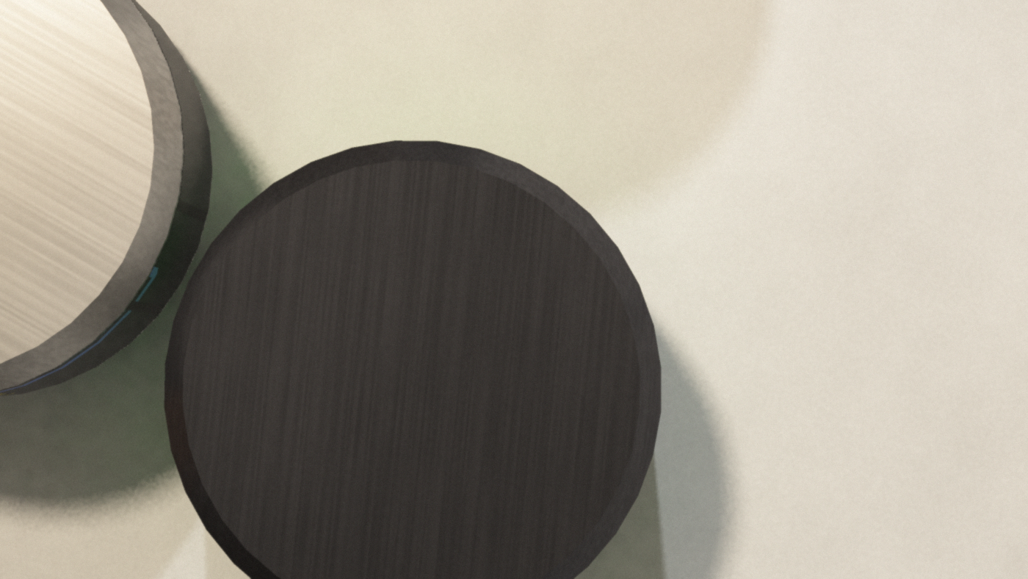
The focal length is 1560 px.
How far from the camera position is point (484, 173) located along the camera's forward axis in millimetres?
263

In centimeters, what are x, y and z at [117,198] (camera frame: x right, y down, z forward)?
(-6.7, -1.5, 26.3)

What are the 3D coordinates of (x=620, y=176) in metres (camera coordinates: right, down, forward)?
(0.020, -0.022, 0.299)

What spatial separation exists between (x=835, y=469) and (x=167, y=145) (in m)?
0.14

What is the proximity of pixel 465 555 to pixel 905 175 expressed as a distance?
113 millimetres

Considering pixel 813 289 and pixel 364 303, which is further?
pixel 813 289

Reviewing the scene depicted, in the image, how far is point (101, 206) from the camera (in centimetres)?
26.2

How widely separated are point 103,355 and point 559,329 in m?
0.09

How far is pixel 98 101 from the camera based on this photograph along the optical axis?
0.26 metres

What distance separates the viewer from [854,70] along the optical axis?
30.0 cm

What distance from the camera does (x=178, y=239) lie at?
27.4 cm

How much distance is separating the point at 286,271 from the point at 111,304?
0.099ft

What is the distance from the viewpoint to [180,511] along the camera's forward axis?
0.30 m

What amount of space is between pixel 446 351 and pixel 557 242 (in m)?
0.03

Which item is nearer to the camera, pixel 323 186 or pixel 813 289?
pixel 323 186

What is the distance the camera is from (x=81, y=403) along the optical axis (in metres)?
0.30

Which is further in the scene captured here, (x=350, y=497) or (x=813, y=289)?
(x=813, y=289)

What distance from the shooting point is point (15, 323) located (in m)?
0.26

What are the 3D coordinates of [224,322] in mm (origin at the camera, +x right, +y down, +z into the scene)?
(-49, 6, 262)

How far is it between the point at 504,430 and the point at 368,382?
0.079 ft

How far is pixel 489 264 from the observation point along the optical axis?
26.3cm
